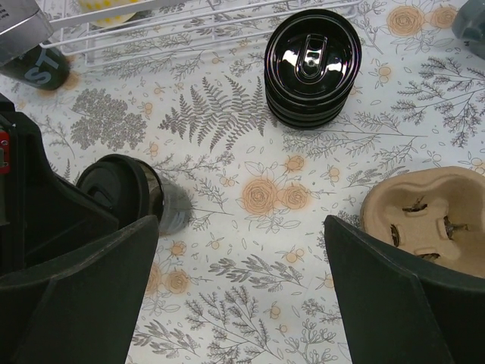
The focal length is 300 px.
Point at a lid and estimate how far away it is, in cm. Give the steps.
Pixel: (314, 52)
Edges: (265, 55), (360, 62)
Span in pixels = sqrt((360 - 265)**2 + (62 - 55)**2) = 95 px
Actual span ~ 8.8 cm
Distance = focal length * actual span / span in pixels = 300 * 8.8 / 95 = 27.8 cm
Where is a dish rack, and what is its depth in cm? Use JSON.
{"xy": [165, 26], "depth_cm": 41.5}
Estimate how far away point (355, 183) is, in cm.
32.7
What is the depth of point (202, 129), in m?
0.378
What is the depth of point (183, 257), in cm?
35.8
